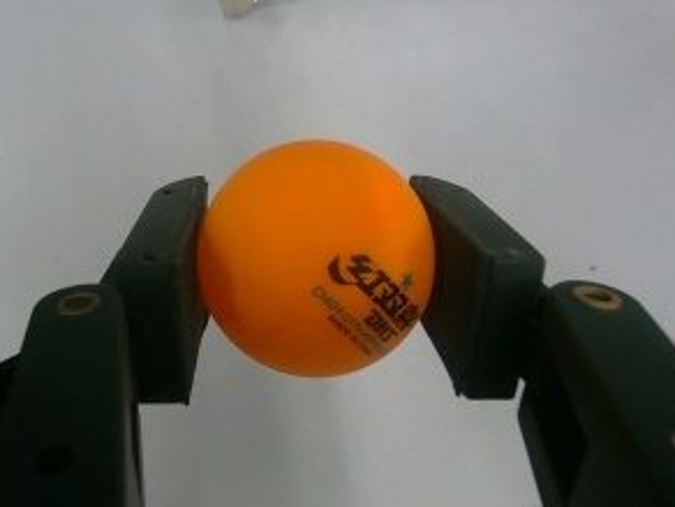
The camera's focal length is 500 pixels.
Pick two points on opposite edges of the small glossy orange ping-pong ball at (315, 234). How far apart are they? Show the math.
Real span ~ 4.3 cm
Edge pixels: (315, 142), (315, 376)
Span in the image = 376 - 142 = 234 px
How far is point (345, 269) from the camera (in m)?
0.083
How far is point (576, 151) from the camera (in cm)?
20.1
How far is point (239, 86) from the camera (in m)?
0.215
